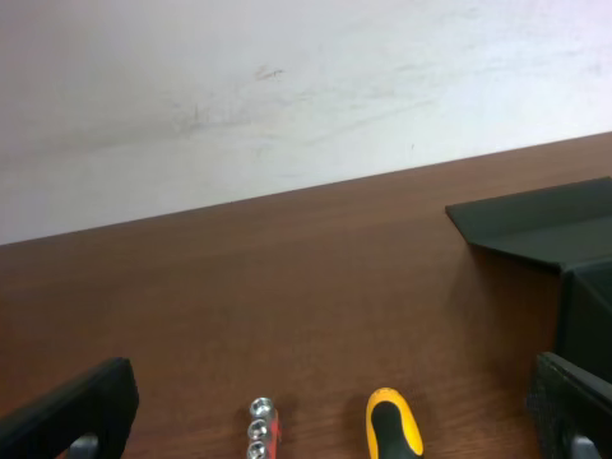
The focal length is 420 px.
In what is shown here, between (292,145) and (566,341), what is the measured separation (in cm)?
44.2

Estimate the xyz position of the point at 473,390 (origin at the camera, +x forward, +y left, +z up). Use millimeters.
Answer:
(274, -115, -111)

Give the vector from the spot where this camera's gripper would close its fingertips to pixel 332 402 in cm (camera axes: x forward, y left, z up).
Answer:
(19.6, -1.3, -8.8)

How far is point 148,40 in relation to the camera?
1.761ft

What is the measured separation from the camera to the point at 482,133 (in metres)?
0.599

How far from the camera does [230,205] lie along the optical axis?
2.059 feet

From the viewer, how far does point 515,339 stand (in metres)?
0.303

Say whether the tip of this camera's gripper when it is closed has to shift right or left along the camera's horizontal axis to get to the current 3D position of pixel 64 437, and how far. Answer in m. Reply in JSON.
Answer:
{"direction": "left", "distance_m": 0.048}

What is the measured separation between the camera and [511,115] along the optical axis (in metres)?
0.587

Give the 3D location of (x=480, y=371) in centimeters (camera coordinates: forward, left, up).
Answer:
(28.7, -12.4, -10.2)

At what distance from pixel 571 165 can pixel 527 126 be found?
9.7cm

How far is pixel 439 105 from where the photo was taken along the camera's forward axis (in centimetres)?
57.8

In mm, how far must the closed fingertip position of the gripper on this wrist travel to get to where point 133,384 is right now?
46

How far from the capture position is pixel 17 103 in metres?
0.570

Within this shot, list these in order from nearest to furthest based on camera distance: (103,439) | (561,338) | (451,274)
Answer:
(103,439)
(561,338)
(451,274)

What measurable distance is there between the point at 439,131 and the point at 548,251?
1.098 ft

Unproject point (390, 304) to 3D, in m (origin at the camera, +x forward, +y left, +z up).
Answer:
(0.369, -0.077, -0.067)

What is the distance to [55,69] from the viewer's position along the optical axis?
55.1cm

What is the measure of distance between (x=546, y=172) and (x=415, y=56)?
0.234m

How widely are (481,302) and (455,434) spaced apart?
12.9 cm

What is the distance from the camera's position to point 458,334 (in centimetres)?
32.0

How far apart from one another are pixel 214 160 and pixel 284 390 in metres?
0.391

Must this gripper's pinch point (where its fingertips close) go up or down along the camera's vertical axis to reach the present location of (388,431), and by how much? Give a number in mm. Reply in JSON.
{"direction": "down", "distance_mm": 80}

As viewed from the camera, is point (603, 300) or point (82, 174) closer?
point (603, 300)

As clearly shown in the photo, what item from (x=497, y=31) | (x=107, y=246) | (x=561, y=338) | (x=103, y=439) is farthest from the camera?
(x=107, y=246)

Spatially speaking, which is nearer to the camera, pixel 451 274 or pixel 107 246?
pixel 451 274

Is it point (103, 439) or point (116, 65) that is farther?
point (116, 65)
